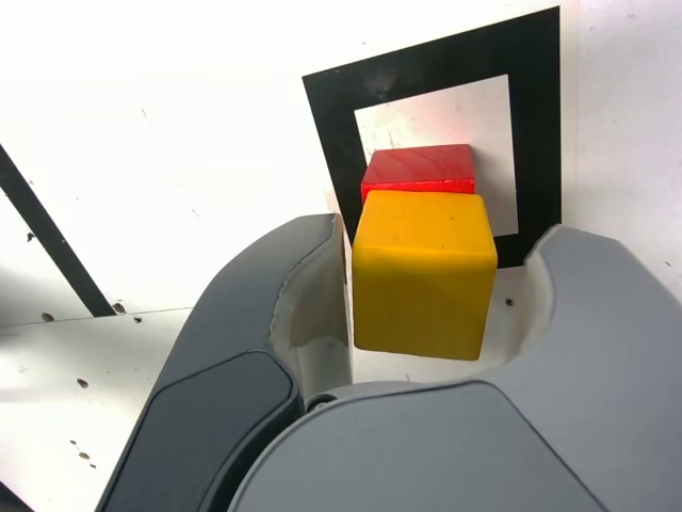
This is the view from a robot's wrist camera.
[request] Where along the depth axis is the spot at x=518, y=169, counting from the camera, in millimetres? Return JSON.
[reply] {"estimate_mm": 175}
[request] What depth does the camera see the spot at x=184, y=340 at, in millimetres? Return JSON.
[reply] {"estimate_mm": 79}
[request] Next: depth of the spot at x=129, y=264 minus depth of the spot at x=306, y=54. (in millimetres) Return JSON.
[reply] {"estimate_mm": 80}
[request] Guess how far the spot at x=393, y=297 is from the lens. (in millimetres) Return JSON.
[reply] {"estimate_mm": 118}
